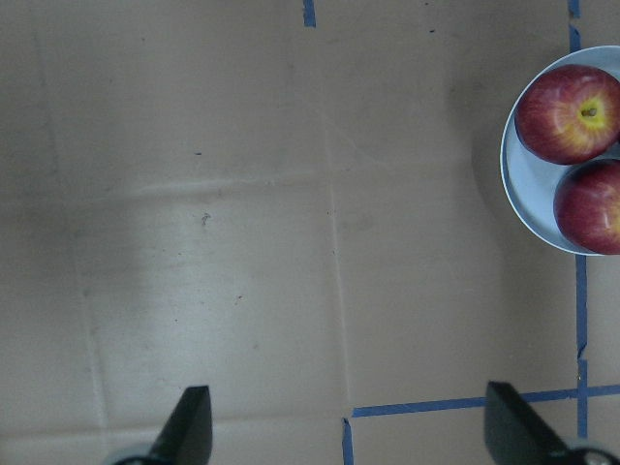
Left or right: which way must the jaws travel to line up with the plate @ (530, 178)? Answer: Confirmed: right.
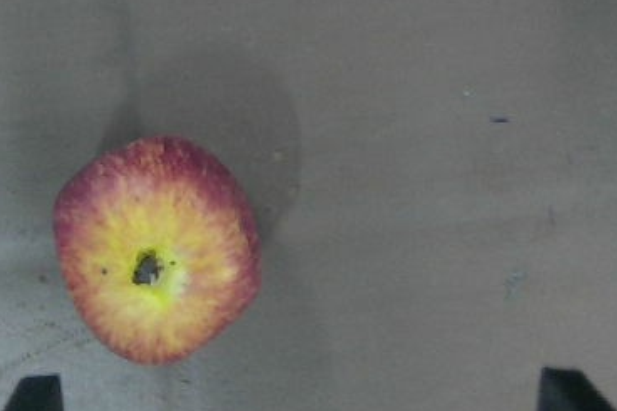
Left or right: which way must the jaws travel to line up with the apple @ (158, 245)? Answer: Confirmed: left.
